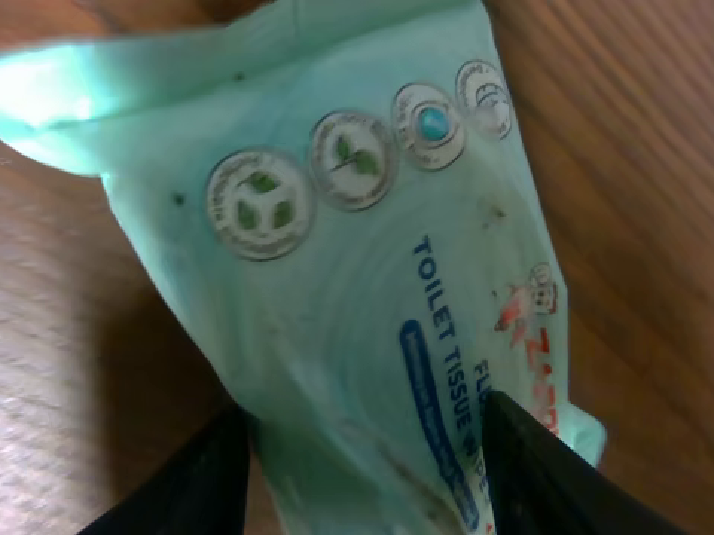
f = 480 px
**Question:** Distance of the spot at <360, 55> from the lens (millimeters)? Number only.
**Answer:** 90

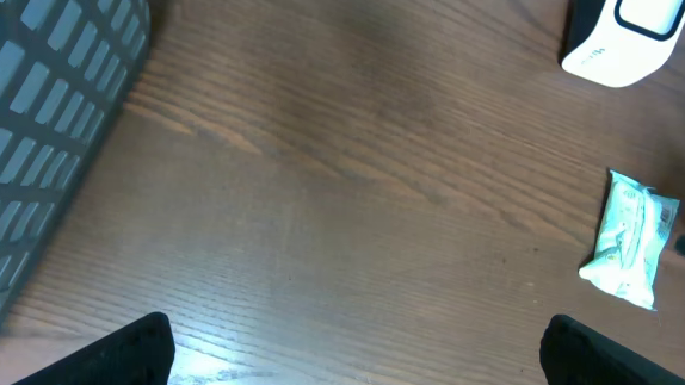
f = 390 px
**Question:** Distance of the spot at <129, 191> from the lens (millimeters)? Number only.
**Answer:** 330

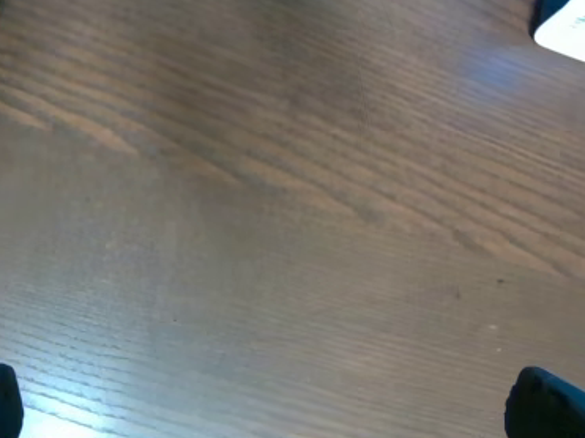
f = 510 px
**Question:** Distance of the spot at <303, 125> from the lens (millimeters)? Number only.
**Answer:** 379

